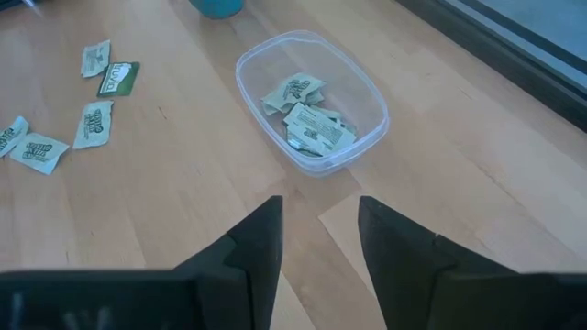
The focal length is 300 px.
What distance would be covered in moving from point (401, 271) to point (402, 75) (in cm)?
28.4

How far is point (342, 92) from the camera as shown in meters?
0.297

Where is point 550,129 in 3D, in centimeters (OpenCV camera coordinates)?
(23.2, -3.2, 26.6)

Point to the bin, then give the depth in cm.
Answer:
(240, 77), 28.8 cm

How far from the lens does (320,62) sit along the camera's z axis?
31.4 cm

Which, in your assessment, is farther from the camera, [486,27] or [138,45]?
[138,45]

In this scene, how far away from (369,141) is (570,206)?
0.166 meters

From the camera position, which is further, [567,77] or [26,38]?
[26,38]

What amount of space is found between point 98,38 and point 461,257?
0.487 meters

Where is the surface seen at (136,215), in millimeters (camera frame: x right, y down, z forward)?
(-141, 45, 265)

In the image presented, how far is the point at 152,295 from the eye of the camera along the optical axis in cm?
3.4

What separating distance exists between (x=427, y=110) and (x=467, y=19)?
12.6 cm

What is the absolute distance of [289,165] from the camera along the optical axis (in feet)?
0.905

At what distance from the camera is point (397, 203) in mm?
249

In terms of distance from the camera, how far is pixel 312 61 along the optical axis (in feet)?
1.049

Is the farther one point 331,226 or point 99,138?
point 99,138

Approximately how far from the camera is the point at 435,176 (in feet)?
0.843

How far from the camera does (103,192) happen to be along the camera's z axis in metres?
0.281
